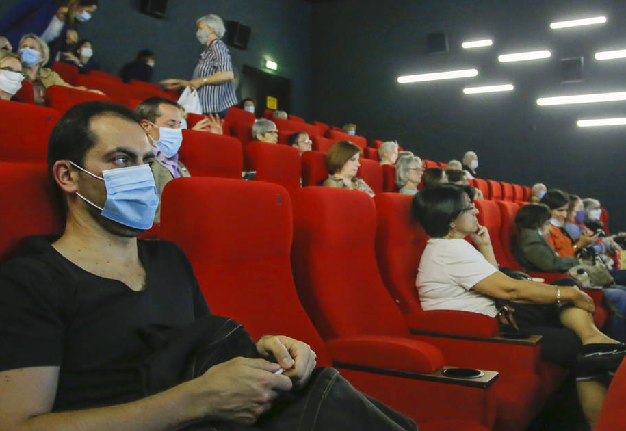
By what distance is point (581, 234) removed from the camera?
4.35 m

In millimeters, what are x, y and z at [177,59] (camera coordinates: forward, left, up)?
(7219, 1789, 2061)

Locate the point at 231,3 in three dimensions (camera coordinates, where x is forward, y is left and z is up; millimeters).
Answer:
(8185, 1214, 3145)

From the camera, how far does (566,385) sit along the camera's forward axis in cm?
259

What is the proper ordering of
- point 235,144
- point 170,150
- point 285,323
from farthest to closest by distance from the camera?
point 235,144
point 170,150
point 285,323

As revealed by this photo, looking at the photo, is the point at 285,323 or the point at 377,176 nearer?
the point at 285,323

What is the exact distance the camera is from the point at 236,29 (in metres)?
8.12

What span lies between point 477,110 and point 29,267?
8.95 meters

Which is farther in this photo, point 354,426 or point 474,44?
point 474,44

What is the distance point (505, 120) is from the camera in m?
8.89

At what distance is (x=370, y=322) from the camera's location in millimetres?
1894

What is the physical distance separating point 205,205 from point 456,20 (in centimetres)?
885

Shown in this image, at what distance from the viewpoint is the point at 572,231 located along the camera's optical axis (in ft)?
14.6

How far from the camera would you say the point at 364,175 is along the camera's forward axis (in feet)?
13.3

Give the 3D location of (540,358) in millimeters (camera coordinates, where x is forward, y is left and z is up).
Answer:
(2139, -857, -541)

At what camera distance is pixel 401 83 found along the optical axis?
380 inches

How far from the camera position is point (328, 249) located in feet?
5.88

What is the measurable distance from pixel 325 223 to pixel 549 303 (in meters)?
1.01

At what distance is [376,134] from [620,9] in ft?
12.9

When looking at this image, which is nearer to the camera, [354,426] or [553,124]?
[354,426]

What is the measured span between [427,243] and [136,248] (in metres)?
1.45

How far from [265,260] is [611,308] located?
7.20 ft

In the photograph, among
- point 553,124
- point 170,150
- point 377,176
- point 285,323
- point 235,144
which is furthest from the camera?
point 553,124
